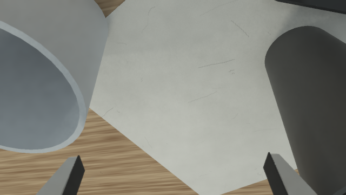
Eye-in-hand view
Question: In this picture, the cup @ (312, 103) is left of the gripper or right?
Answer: right

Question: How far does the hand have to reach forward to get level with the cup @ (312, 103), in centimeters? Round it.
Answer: 2 centimeters

